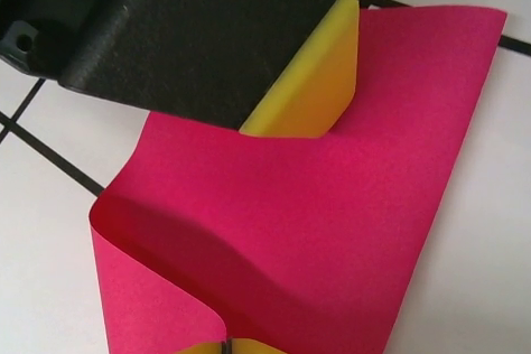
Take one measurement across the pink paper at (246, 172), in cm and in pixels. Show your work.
Actual size ~ 9.3 cm
Edges: (142, 135), (426, 236)
Size in the image = sqrt((426 - 142)**2 + (236 - 135)**2) = 301 px
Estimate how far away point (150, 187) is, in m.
0.143
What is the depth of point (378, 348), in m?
0.109
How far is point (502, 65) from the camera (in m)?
0.120
